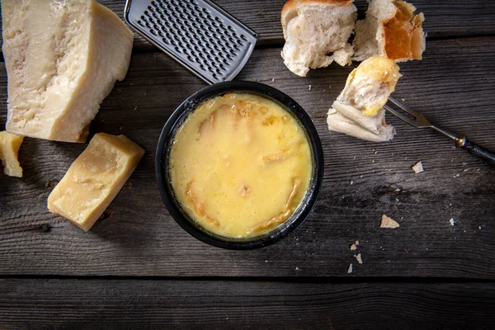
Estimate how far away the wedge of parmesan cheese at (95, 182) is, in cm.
47.1
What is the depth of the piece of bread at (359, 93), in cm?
45.0
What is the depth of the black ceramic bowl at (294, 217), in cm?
43.8
